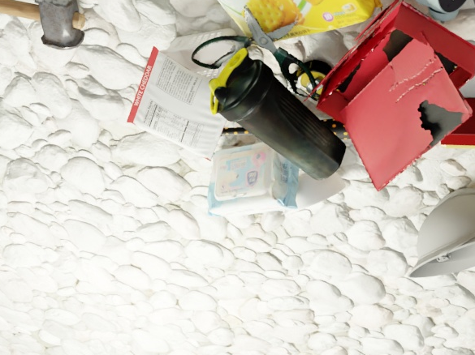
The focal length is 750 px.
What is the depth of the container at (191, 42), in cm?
113.8
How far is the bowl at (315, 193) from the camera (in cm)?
125.8
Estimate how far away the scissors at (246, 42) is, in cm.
106.6
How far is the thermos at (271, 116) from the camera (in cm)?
106.8
